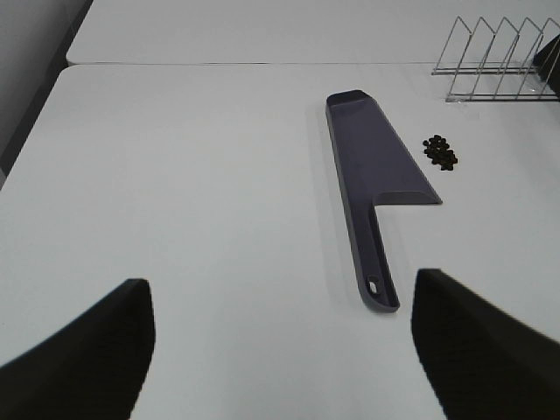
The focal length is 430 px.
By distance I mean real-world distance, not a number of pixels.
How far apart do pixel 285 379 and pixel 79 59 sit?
50.5 cm

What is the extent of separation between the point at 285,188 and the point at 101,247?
0.186 meters

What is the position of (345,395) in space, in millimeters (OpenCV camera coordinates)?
(49, 150, 319)

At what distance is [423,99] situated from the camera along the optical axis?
0.569 m

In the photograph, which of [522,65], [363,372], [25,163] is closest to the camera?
[363,372]

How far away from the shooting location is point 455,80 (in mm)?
601

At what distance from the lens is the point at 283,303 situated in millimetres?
364

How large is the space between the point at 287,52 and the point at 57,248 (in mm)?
411

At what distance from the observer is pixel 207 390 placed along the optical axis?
1.039ft

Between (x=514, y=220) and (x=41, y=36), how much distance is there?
0.689 m

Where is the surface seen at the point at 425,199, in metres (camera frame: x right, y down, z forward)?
(0.153, 0.009, 0.450)

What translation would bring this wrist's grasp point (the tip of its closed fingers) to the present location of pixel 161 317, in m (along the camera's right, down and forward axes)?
(-0.095, 0.071, 0.232)

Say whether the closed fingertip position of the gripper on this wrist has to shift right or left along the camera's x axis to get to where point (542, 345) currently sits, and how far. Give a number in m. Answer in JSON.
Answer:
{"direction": "right", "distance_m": 0.048}

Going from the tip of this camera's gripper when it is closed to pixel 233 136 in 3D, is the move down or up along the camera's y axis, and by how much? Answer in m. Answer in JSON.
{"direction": "up", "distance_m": 0.096}

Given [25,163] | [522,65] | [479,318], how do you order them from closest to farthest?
[479,318], [25,163], [522,65]

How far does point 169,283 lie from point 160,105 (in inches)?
9.89

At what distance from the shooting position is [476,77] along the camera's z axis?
0.607 m

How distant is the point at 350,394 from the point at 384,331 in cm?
5.8

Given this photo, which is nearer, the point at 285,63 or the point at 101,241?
the point at 101,241

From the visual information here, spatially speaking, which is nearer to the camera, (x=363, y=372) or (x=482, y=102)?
(x=363, y=372)

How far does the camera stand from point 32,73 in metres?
0.631

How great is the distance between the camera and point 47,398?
0.224 ft

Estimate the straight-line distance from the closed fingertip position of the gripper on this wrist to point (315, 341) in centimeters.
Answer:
24.1

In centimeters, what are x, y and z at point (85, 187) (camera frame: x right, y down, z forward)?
(-19.6, -0.3, 44.1)

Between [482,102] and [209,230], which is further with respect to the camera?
[482,102]

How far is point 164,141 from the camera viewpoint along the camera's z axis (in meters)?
0.492

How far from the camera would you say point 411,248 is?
16.07 inches
